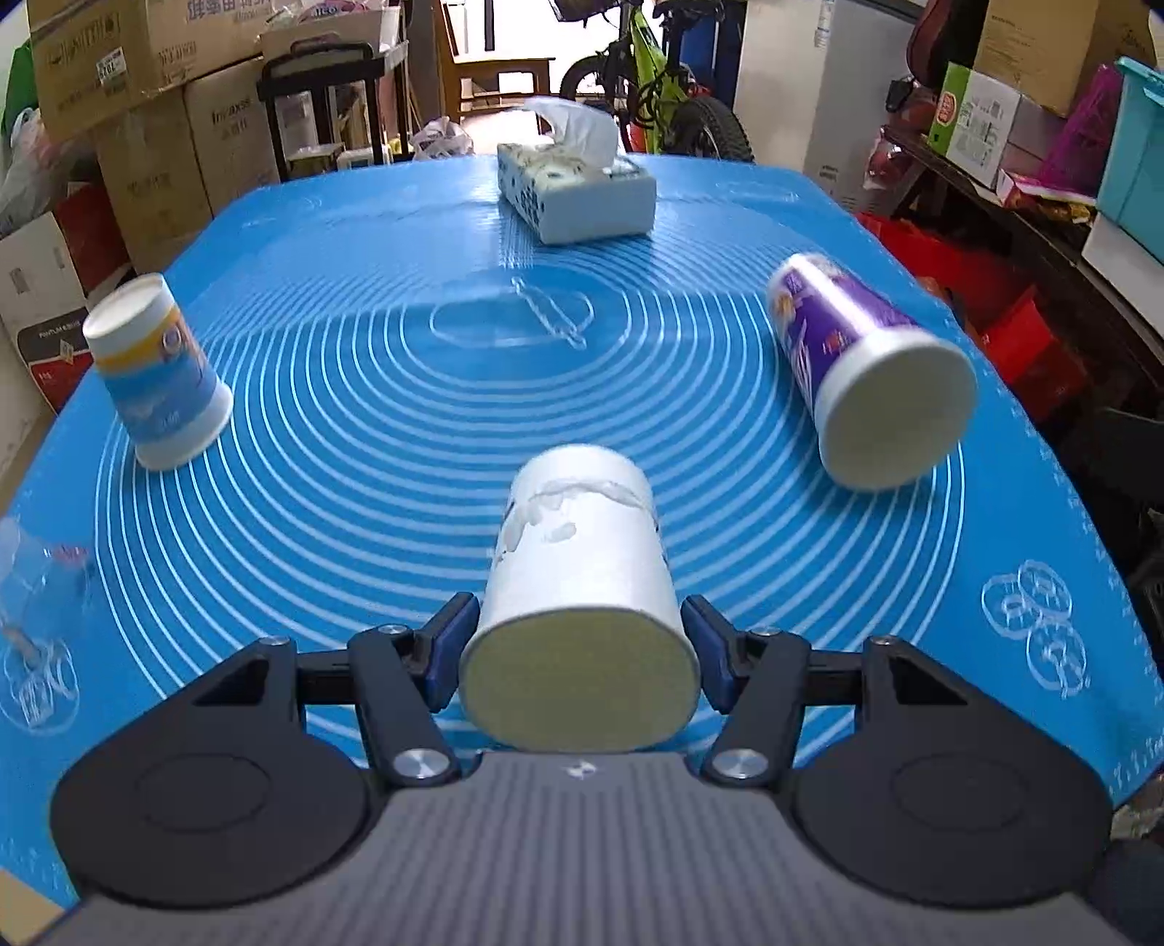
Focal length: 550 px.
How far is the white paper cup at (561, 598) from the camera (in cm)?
12.3
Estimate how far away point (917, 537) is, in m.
0.212
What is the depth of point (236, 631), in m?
0.174
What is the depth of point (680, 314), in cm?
31.3
